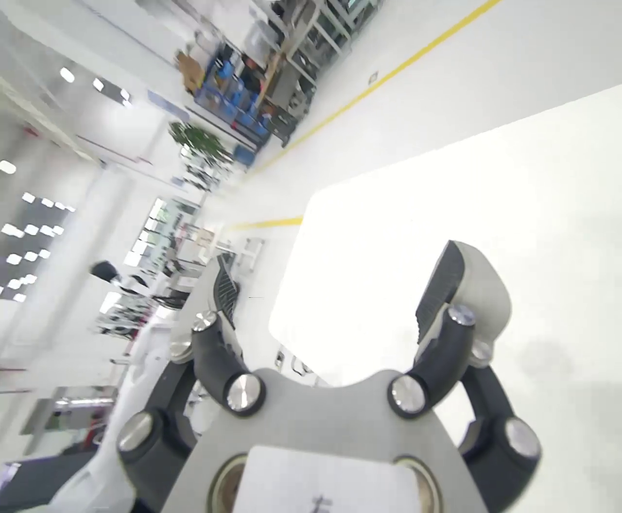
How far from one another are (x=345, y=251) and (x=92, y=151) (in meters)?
7.434

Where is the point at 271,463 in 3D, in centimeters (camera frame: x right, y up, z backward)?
(-1.2, -4.6, -4.5)

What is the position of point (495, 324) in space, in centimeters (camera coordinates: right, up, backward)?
(6.0, -3.1, -7.8)

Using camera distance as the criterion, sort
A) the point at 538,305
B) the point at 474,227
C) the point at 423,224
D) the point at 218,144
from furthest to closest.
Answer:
the point at 218,144 > the point at 423,224 > the point at 474,227 > the point at 538,305

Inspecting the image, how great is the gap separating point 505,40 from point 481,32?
0.250 m

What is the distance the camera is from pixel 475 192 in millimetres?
406

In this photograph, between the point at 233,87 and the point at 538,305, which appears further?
the point at 233,87

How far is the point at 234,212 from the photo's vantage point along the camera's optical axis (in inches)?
186.17

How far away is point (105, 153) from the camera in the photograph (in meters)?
5.179

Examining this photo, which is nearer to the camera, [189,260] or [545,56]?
[545,56]

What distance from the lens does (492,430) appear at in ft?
0.205

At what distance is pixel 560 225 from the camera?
30.2 cm

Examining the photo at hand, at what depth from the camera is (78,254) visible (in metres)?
4.919

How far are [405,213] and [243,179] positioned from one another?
5.410 meters

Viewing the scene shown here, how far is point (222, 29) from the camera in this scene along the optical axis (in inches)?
171.36

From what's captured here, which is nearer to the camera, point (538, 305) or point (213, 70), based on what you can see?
point (538, 305)

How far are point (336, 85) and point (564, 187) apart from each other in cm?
346.1

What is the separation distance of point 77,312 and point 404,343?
698.8cm

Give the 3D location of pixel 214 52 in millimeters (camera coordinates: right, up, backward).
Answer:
(-2002, 3265, -3767)

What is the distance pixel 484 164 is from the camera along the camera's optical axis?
0.411 metres

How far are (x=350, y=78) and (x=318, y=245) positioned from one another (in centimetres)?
292.7

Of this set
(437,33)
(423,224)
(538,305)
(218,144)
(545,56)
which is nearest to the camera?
(538,305)

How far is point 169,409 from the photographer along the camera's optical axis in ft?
0.221
